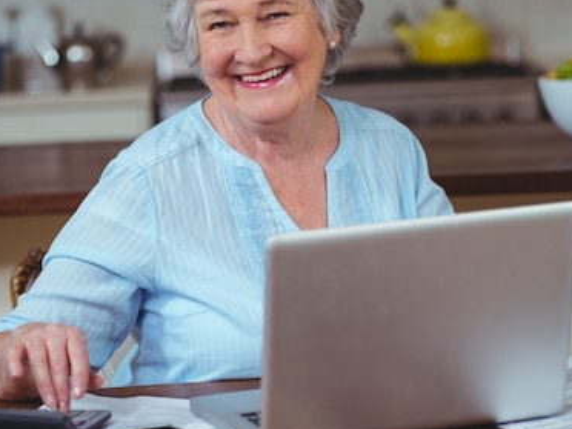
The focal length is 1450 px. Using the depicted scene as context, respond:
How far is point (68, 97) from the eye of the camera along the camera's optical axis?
4.41 metres

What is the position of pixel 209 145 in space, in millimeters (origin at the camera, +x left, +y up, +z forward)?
(106, 97, 2029)

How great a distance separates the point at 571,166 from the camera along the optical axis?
2.65 meters

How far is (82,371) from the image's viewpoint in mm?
1612

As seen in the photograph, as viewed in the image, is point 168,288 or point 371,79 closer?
point 168,288

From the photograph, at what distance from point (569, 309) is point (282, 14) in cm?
66

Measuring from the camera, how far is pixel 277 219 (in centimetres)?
198

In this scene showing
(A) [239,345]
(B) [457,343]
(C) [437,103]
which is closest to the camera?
(B) [457,343]

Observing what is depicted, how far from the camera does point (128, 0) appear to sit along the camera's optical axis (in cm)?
497

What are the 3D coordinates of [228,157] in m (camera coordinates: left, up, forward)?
(0.08, 0.08, 2.02)

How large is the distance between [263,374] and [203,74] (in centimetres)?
70

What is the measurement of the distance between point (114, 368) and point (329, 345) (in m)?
0.73

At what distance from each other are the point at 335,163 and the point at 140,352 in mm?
385

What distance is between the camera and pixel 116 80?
480cm

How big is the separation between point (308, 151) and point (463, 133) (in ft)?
3.87

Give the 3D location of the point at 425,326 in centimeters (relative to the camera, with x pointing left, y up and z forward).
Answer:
(-14, -11, 141)

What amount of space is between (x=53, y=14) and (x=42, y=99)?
62cm

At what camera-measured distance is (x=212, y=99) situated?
2.09m

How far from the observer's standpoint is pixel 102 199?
1.95 m

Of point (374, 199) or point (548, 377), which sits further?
point (374, 199)

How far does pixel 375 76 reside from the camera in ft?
14.8

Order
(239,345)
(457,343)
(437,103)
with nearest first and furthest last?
(457,343)
(239,345)
(437,103)

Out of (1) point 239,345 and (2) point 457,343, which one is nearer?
(2) point 457,343
